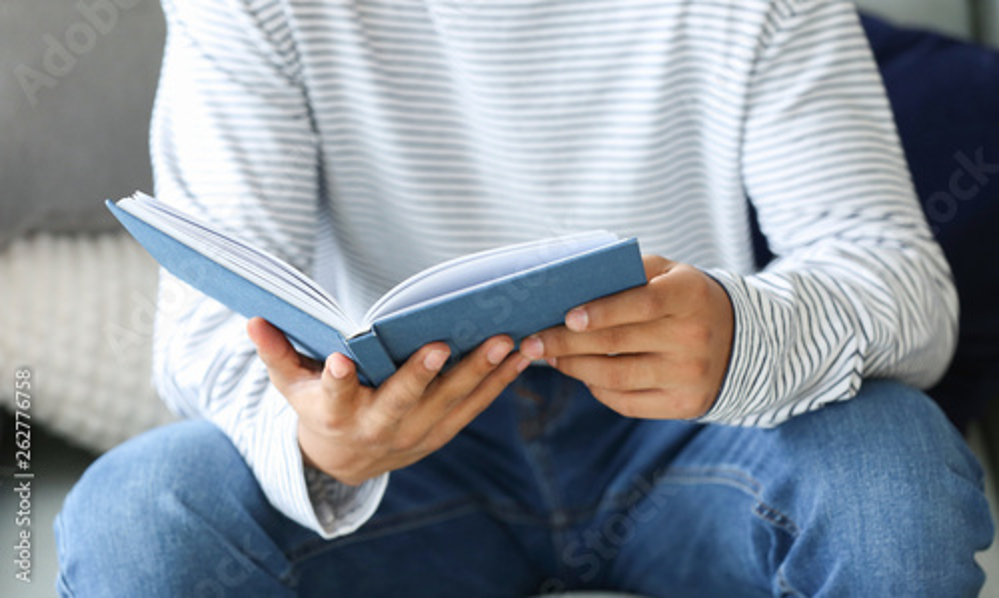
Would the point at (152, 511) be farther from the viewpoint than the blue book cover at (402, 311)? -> yes
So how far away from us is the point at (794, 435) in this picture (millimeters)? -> approximately 975 mm
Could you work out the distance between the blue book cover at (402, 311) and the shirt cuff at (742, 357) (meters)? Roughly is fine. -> approximately 0.23 m
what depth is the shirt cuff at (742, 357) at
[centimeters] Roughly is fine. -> approximately 92 cm
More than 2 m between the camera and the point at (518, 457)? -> no
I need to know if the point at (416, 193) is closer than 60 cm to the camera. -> no
